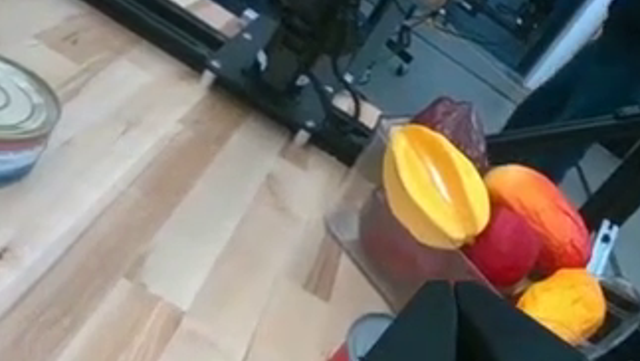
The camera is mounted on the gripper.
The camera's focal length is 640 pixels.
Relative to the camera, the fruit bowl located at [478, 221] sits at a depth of 476 mm.
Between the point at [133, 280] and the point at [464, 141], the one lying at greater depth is the point at [464, 141].
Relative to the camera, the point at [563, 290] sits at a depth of 477 mm.
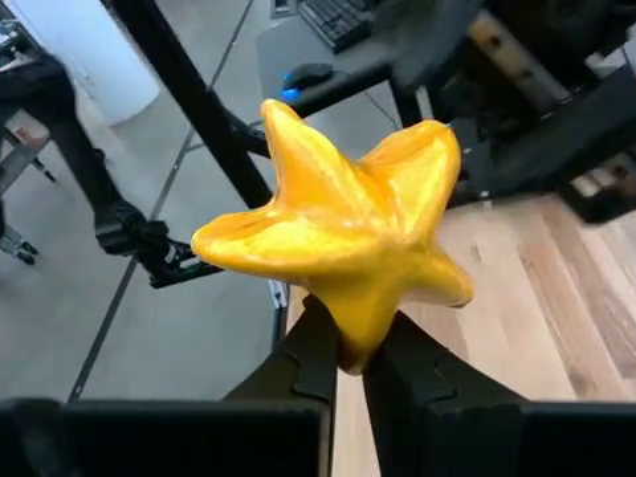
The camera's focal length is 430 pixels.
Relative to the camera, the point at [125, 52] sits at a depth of 3759 mm.
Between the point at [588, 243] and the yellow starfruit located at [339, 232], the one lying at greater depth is the point at [588, 243].
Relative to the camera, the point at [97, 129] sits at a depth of 4347 mm.
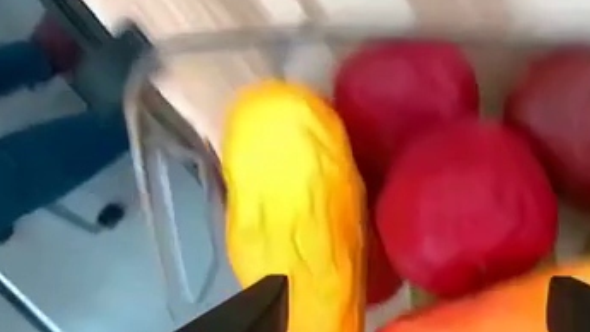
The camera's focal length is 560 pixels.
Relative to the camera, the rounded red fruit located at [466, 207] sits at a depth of 178 mm.
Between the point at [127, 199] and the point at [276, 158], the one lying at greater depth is the point at [127, 199].
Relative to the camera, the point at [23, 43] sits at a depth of 1238 mm.
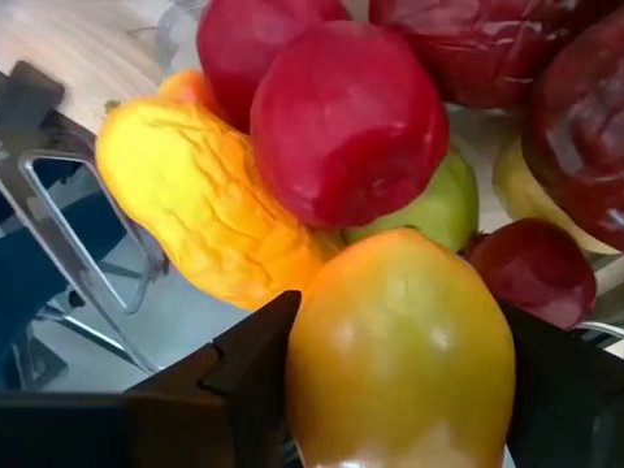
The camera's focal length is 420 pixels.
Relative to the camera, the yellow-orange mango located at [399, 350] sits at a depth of 69 mm.
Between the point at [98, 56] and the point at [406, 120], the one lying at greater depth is the point at [98, 56].
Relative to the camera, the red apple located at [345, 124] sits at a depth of 115 mm.
